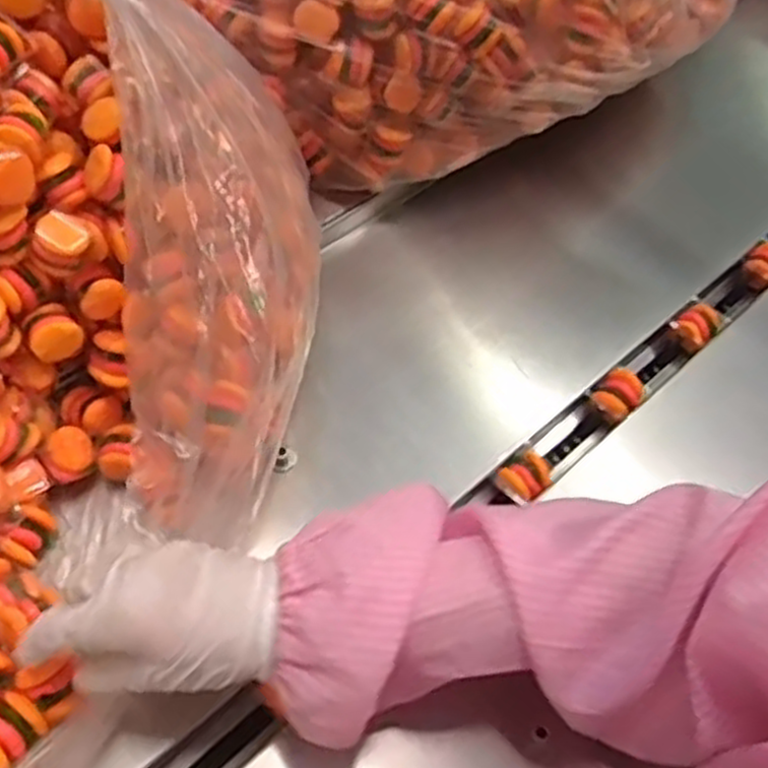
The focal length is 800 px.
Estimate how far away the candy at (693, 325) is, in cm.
65.2
